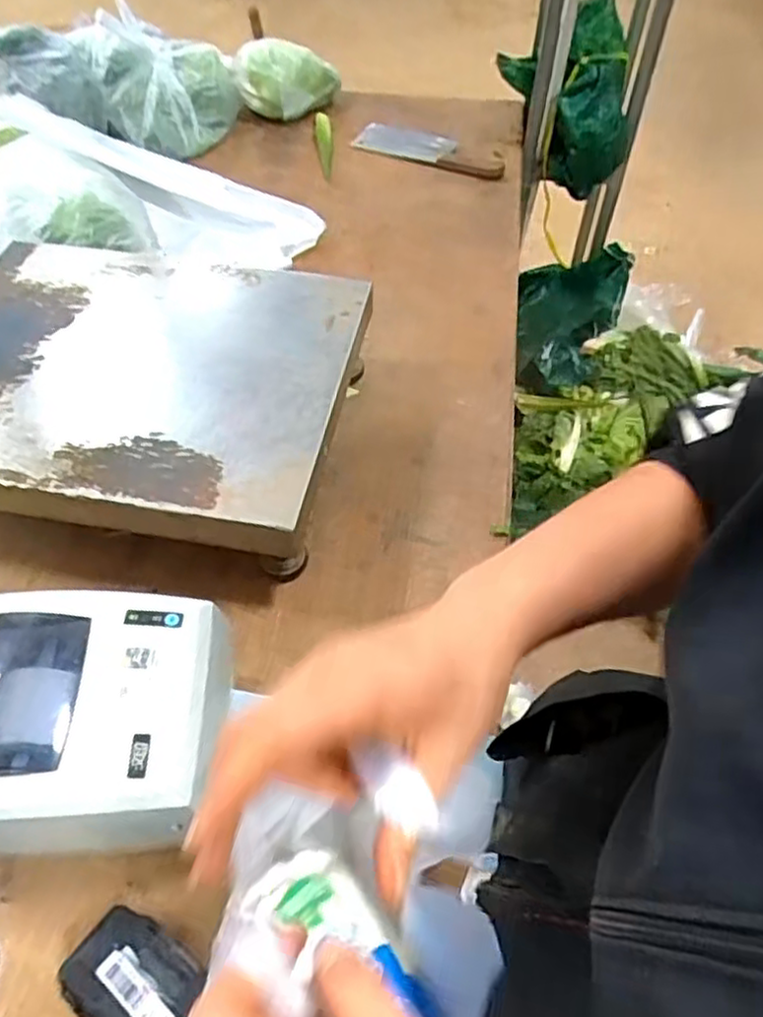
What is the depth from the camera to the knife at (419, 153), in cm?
131.5
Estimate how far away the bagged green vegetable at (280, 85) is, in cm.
134.1
